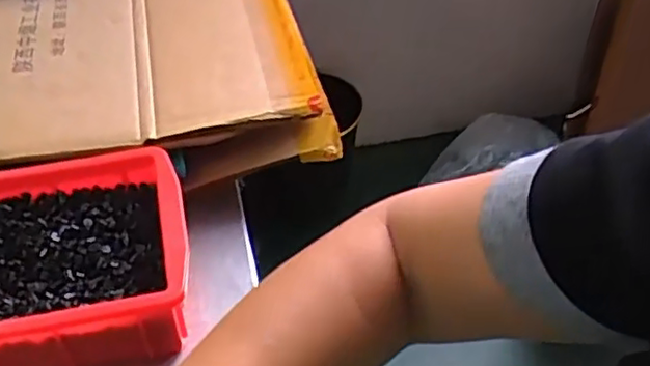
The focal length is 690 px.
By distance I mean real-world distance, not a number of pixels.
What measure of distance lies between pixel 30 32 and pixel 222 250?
0.256 m

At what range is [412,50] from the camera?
165.2 cm

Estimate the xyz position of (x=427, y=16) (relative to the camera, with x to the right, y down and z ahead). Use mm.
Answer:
(221, -365, 1596)

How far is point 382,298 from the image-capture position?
336mm

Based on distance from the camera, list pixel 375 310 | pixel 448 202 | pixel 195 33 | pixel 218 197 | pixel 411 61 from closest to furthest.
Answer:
pixel 375 310
pixel 448 202
pixel 218 197
pixel 195 33
pixel 411 61

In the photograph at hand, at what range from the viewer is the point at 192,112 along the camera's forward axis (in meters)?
0.498

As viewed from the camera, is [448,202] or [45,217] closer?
[448,202]

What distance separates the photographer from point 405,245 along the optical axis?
353 millimetres

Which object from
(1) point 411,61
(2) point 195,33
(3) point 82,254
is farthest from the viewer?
(1) point 411,61

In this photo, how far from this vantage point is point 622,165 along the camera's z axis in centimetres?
27.8

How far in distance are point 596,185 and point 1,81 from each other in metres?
0.436

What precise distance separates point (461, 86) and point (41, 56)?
1.411 meters

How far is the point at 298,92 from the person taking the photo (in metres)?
0.515

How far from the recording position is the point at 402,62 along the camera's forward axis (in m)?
1.662

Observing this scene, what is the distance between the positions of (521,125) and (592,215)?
4.492ft

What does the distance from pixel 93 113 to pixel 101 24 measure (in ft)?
0.419

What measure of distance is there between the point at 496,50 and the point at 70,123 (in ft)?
4.691

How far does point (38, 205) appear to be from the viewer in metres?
0.451

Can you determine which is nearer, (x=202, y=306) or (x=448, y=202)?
(x=448, y=202)

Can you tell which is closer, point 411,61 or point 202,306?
point 202,306

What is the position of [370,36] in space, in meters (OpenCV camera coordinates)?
(0.093, -0.311, 1.540)

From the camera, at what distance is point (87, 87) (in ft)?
1.691

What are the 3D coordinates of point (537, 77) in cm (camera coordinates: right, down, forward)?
(54.4, -26.9, 187.7)
